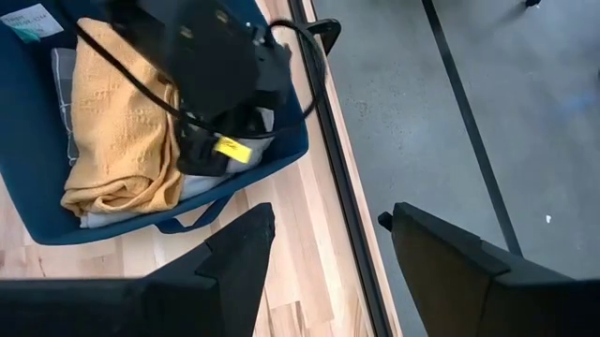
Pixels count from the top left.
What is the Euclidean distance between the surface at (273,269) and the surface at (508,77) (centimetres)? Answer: 200.7 centimetres
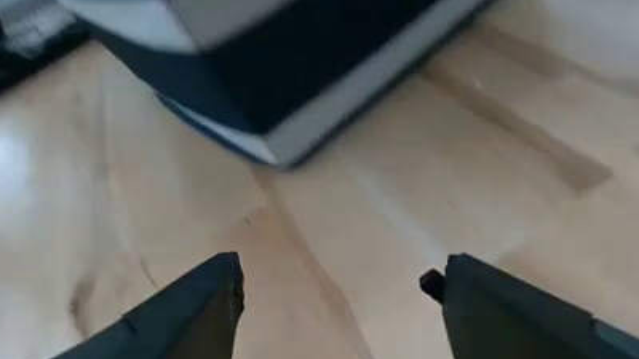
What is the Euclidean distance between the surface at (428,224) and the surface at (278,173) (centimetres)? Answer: 10.6 centimetres
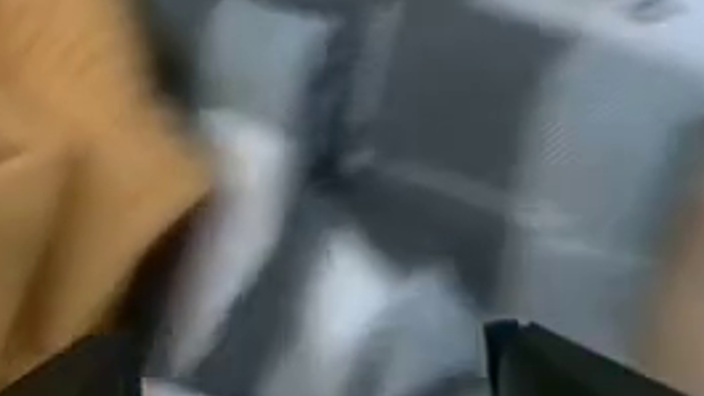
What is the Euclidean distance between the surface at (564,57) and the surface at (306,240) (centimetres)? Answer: 5.0 centimetres
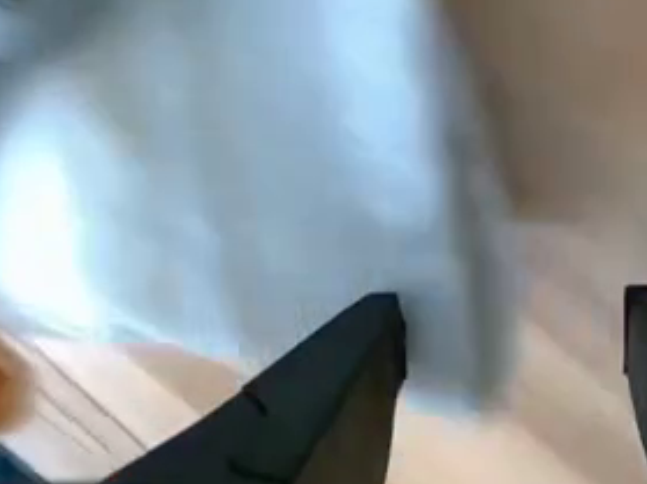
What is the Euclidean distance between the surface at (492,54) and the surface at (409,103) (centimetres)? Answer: 1.7 centimetres
